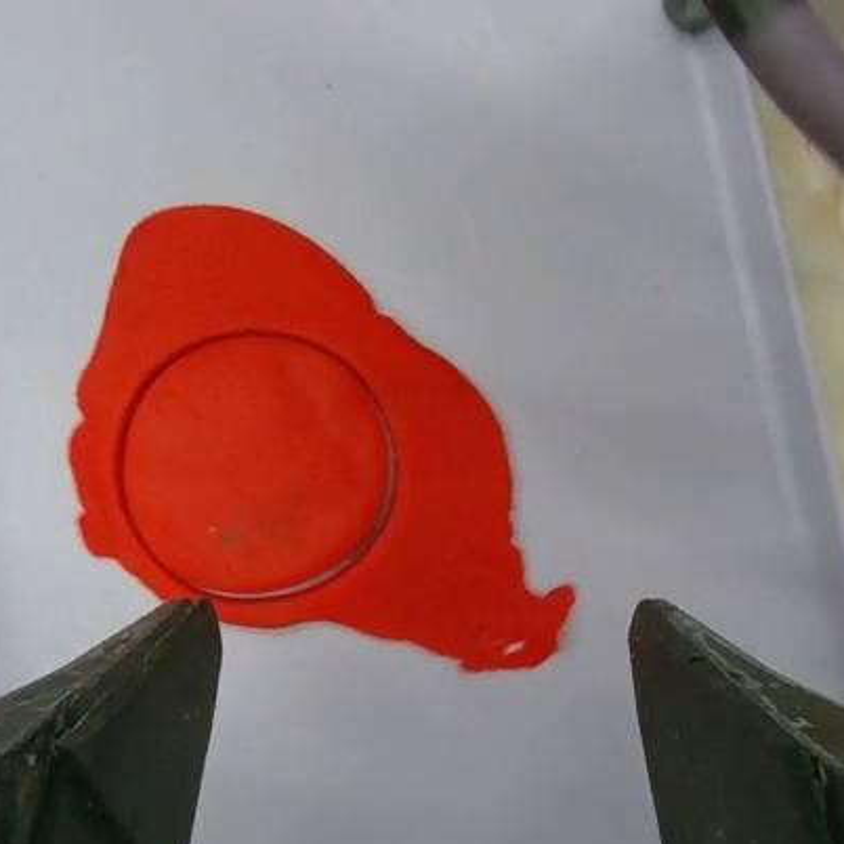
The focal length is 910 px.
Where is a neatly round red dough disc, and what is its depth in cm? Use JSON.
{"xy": [259, 460], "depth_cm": 22.2}
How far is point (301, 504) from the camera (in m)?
0.222
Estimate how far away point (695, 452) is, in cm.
23.5
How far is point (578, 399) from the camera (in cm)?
23.3
